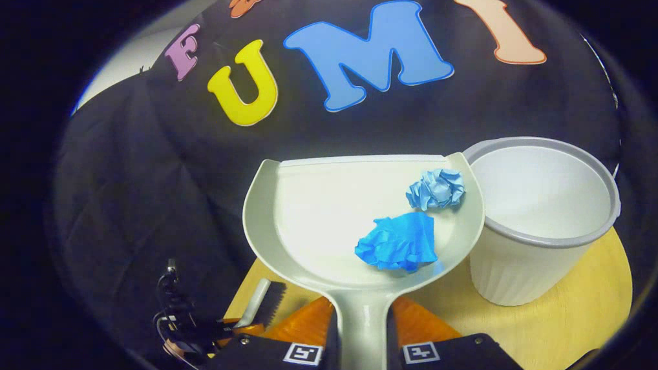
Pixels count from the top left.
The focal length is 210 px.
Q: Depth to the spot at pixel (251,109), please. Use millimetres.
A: 556 millimetres.
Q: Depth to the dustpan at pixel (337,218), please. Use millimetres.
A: 174 millimetres.
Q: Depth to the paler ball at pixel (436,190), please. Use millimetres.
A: 150 millimetres.
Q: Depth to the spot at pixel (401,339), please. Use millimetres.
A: 68 millimetres.
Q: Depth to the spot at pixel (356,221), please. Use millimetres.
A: 168 millimetres.
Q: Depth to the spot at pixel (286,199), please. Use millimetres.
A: 193 millimetres.
